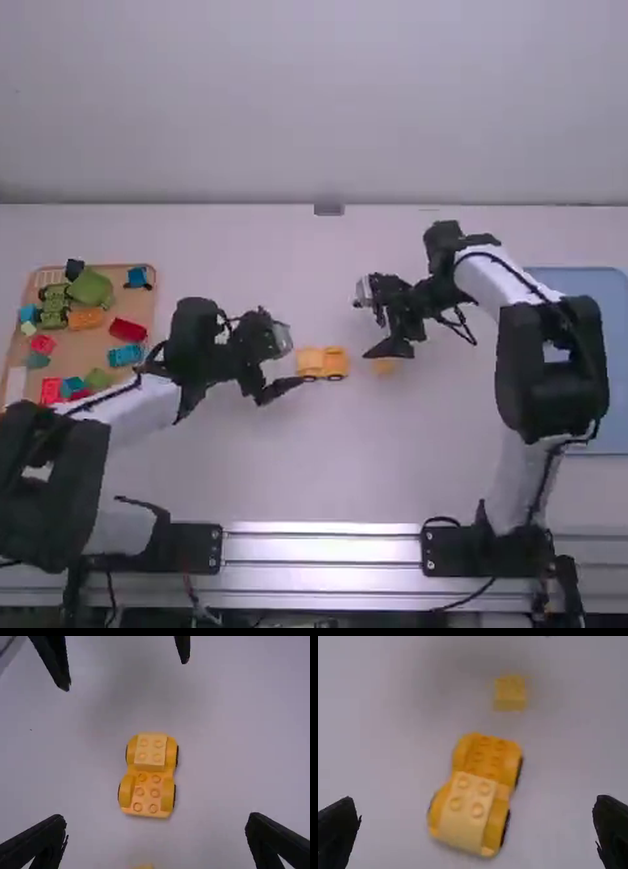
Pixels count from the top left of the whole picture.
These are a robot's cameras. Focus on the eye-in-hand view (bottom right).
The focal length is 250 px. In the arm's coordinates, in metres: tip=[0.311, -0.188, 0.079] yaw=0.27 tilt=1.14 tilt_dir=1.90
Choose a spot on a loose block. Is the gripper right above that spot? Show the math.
Loose block: pixel (510, 692)
Where the gripper would land: (494, 854)
Gap right in the image ≈ 0.025 m
Gap up in the image ≈ 0.153 m
Image right, in the arm's axes = (cos(yaw), sin(yaw)) = (cos(0.27), sin(0.27)) = (0.964, 0.267)
Image up, in the arm's axes = (-sin(yaw), cos(yaw)) = (-0.267, 0.964)
Move = gap right · image right + gap up · image up = 0.025 · (0.964, 0.267) + 0.153 · (-0.267, 0.964) = (-0.017, 0.154) m
Goal = tip + move = (0.311, -0.188) + (-0.017, 0.154) = (0.294, -0.034) m
Distance to move = √((-0.017)² + 0.154²) = 0.155 m
Lined up (within 0.02 m)? 0.155 ≥ 0.02, so no
